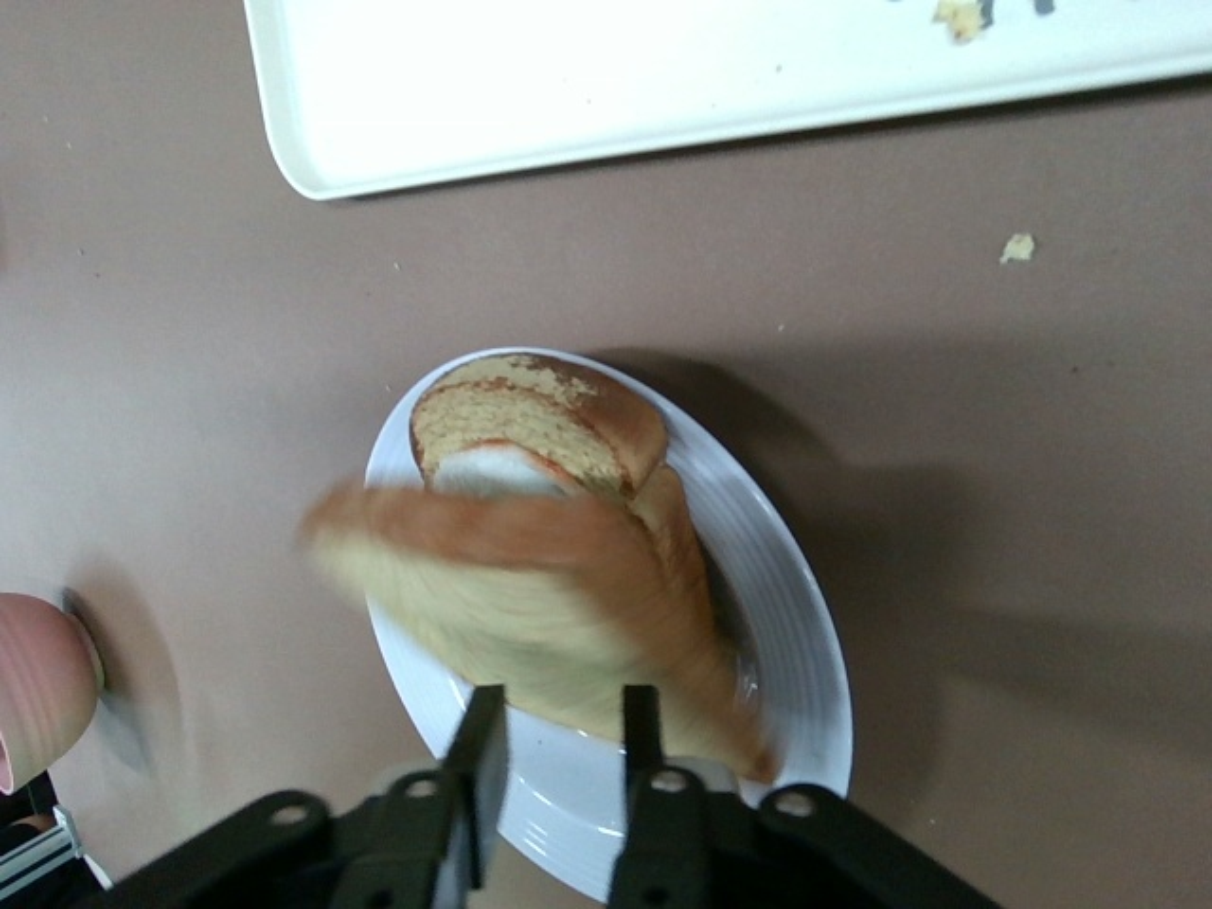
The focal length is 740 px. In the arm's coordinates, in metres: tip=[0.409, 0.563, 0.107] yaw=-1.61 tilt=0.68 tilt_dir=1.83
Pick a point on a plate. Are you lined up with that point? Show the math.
Plate: at (561, 815)
Going straight down, the gripper lands at: (661, 645)
Offset right in the image ≈ -0.065 m
Offset up in the image ≈ -0.115 m
Image right, in the arm's axes = (cos(yaw), sin(yaw)) = (cos(-1.61), sin(-1.61)) = (-0.039, -0.999)
Image up, in the arm's axes = (-sin(yaw), cos(yaw)) = (0.999, -0.039)
Move = offset right · image right + offset up · image up = -0.065 · (-0.039, -0.999) + (-0.115) · (0.999, -0.039) = (-0.112, 0.069) m
Target = tip + move = (0.409, 0.563) + (-0.112, 0.069) = (0.297, 0.632) m
Length of the move = √((-0.112)² + 0.069²) = 0.132 m
Lined up (within 0.02 m)? 0.132 ≥ 0.02, so no
